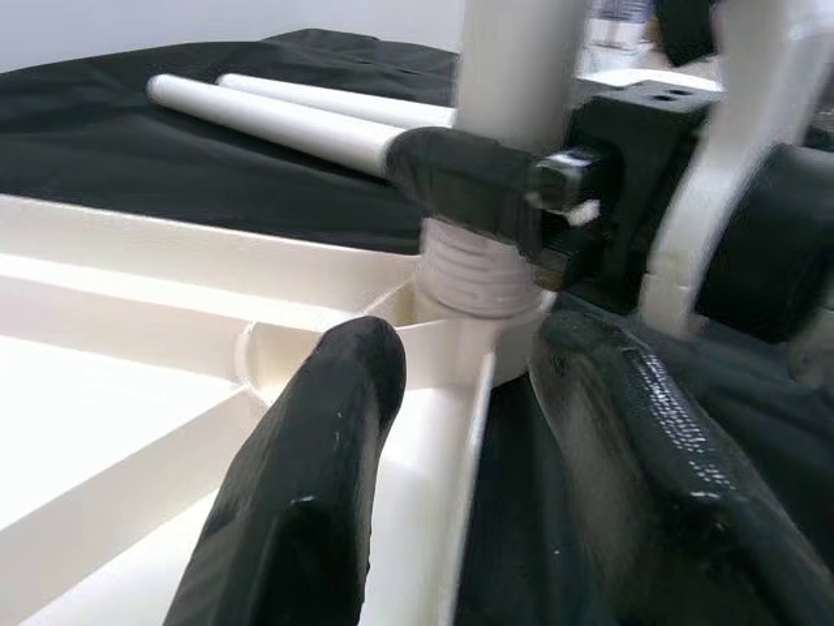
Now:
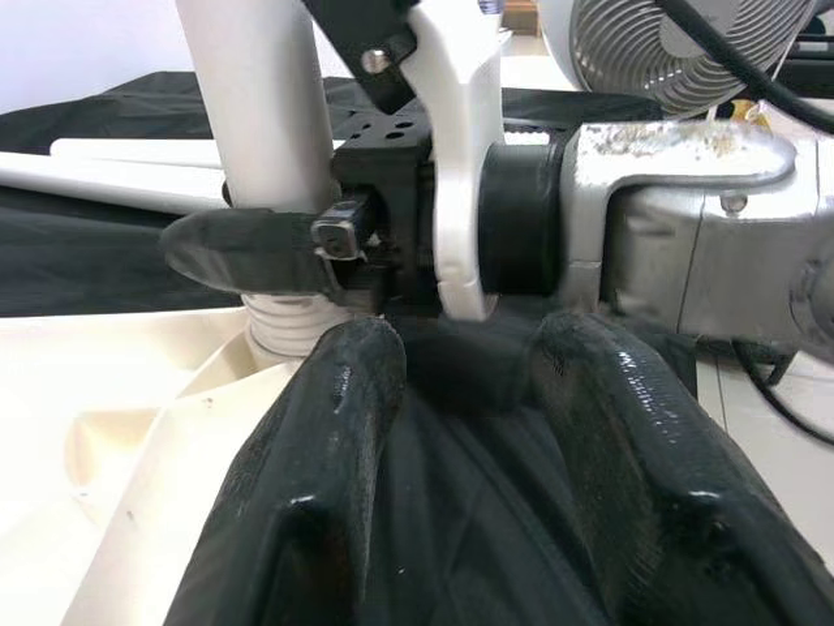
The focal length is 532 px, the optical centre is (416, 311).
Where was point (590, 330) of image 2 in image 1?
on the gripper
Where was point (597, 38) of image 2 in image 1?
hidden
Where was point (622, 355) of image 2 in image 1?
on the gripper
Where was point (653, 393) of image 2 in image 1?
on the gripper
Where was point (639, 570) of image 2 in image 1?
on the gripper
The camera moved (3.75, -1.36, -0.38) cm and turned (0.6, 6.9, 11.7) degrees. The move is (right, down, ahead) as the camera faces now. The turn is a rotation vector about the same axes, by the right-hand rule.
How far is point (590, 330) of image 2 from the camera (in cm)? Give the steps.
Same point in image 1: it moves with the camera, so can't triangulate
Depth ≈ 8.1 cm
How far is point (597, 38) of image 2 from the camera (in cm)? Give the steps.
Same point in image 1: hidden, so can't triangulate
Depth ≈ 54.0 cm
